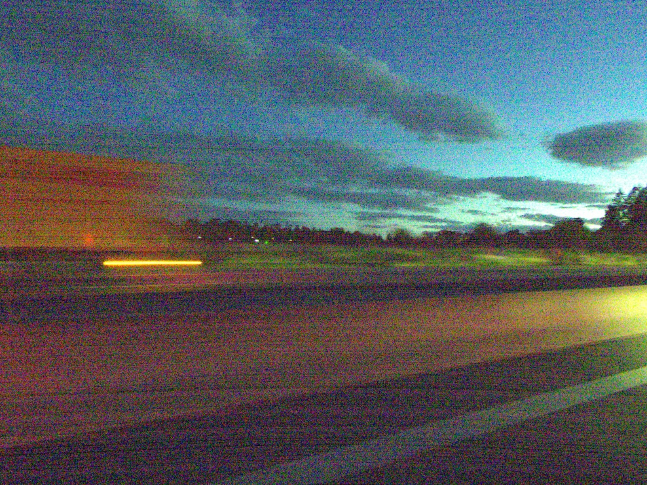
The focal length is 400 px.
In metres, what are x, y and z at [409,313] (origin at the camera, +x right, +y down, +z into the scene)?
(1.02, 0.80, 4.66)

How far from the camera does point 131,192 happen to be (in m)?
13.6

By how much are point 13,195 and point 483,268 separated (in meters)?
24.2

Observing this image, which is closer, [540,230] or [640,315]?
[640,315]

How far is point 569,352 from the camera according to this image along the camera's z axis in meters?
5.49

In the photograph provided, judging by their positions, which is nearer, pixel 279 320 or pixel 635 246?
pixel 279 320

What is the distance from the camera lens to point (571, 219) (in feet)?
179

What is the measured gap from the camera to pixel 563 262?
36774mm

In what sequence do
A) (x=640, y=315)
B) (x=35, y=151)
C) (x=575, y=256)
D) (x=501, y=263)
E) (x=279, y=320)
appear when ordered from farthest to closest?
(x=575, y=256) → (x=501, y=263) → (x=35, y=151) → (x=640, y=315) → (x=279, y=320)

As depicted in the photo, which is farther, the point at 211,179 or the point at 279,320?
the point at 211,179

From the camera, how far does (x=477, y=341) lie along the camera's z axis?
16.5ft

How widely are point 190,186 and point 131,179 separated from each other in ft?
6.13

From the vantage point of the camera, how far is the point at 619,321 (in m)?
6.60

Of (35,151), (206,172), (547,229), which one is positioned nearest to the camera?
(35,151)

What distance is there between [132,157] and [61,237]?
3244 millimetres

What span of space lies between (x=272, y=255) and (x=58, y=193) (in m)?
14.7

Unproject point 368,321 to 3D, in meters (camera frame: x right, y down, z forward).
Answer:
(0.50, 0.84, 4.36)

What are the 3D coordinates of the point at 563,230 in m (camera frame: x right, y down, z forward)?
(33.27, -1.65, 53.64)

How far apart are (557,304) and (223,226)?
38.4ft

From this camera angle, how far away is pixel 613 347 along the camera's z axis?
18.9 ft

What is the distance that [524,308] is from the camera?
562cm

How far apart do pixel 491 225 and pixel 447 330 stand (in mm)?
46874

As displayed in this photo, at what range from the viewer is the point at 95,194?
43.2 feet
